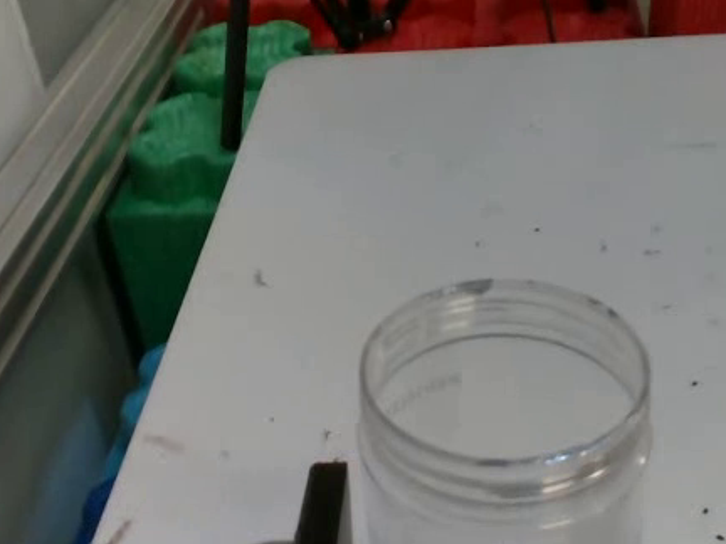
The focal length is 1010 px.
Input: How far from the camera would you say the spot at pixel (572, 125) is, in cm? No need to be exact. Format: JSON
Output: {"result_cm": 67}
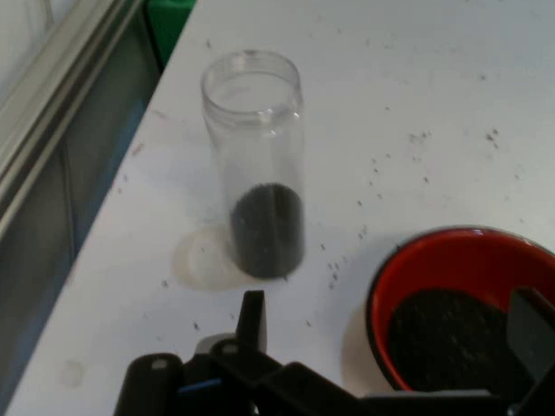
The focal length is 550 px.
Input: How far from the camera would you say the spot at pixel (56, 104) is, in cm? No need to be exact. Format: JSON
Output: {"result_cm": 65}
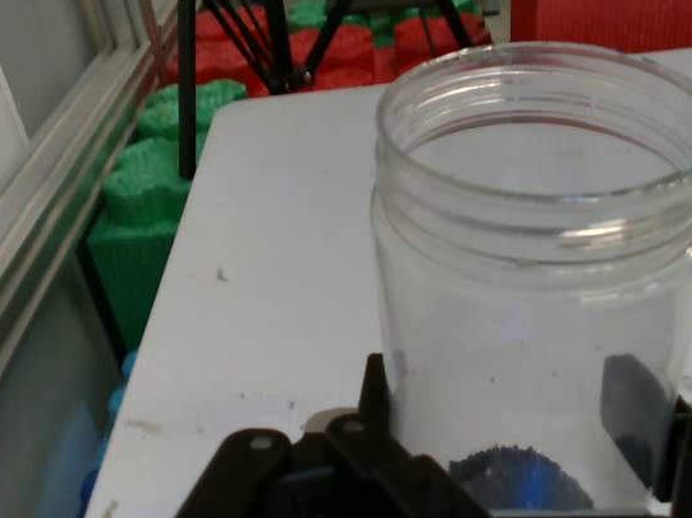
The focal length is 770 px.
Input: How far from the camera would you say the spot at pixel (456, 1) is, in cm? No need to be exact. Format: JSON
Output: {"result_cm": 109}
